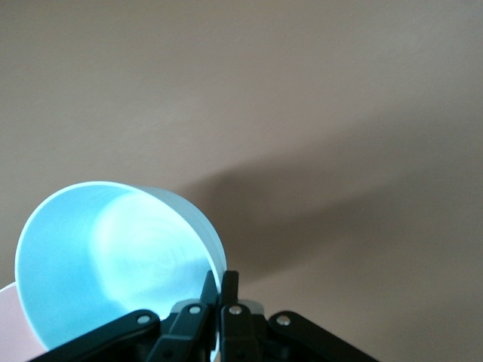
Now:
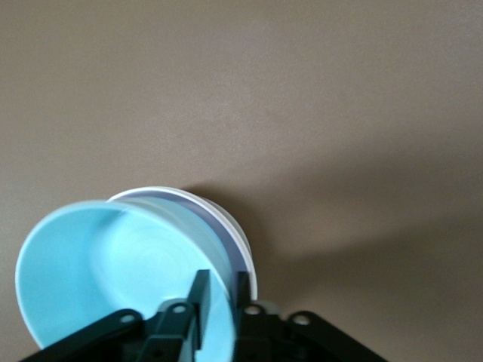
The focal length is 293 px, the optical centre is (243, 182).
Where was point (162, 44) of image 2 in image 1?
[48, 165]
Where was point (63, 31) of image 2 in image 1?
out of view
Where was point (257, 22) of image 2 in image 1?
[113, 156]
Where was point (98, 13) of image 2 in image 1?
out of view
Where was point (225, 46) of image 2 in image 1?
[92, 170]
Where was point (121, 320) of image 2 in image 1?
on the gripper
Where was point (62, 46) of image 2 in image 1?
out of view
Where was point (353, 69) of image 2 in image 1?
[174, 190]
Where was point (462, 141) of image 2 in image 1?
[238, 236]
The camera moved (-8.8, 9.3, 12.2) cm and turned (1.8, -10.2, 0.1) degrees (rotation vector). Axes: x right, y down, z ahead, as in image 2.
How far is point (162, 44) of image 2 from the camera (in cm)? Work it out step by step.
Same point in image 1: (48, 165)
Lens distortion: small
With the camera's turn undone = (48, 165) rotated by (-1.8, 10.2, -0.1) degrees = (116, 176)
Disparity in y = 176 - 44 = 132 px
Pixels from centre = 176 - 182 = -6 px
Depth = (focal length * move down - pixels from centre * move ahead) / disparity = (293 * 9.3 - (-6) * 12.2) / 132 = (2724.9 - (-73.2)) / 132 = 2798.1 / 132 = 21.2 cm
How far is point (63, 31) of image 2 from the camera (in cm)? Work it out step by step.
Same point in image 1: out of view, so can't triangulate
Depth by eye ≈ 22.5 cm
